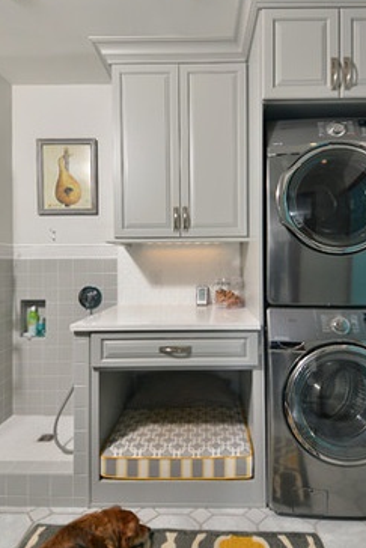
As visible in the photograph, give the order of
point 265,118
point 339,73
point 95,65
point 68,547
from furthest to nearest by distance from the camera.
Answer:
1. point 95,65
2. point 265,118
3. point 339,73
4. point 68,547

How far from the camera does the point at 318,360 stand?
157cm

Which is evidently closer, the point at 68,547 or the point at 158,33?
the point at 68,547

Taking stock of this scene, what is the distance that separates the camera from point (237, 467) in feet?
5.57

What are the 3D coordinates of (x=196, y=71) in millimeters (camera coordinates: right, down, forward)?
(86, -1221, 2086)

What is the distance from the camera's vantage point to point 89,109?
2.59 meters

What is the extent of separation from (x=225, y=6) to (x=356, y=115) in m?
0.87

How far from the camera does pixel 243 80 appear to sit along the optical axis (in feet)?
6.81

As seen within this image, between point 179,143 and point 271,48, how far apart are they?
719 millimetres

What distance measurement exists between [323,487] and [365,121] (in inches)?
65.7

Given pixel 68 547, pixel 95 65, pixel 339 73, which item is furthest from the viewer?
pixel 95 65

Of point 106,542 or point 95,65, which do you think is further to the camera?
point 95,65

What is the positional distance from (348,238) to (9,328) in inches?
89.8

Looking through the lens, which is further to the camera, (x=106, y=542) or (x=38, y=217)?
(x=38, y=217)

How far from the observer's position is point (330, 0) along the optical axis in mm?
1573

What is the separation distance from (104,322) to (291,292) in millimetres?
892

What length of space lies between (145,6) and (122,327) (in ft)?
5.28

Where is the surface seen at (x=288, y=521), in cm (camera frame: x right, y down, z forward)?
(47, 109, 161)

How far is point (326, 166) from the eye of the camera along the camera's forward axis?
5.29 ft

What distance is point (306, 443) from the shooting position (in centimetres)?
159

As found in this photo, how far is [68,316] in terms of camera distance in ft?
8.60

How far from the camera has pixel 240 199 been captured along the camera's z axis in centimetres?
211

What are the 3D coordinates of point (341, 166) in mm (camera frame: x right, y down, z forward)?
(737, -504, 1610)
